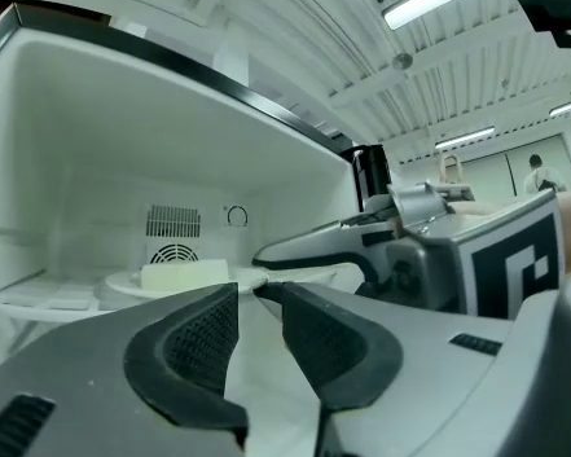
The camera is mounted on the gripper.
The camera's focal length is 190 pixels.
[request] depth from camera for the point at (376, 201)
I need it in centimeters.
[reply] 17.0 centimeters
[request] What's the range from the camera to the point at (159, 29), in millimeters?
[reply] 995 millimeters
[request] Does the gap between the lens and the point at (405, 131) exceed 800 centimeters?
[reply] no
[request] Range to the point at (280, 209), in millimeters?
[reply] 370 millimeters
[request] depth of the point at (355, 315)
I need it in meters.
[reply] 0.078 meters
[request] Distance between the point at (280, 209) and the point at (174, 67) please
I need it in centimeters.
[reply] 28.8 centimeters
